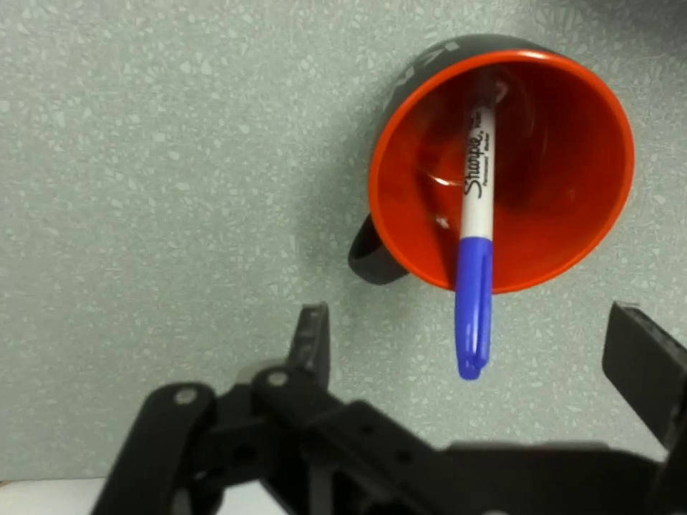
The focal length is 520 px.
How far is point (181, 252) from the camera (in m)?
0.30
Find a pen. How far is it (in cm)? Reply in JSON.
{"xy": [474, 258], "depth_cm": 18.8}
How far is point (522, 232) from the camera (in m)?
0.23
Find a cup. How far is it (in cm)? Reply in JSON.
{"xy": [563, 133], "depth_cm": 21.3}
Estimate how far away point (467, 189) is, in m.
0.20
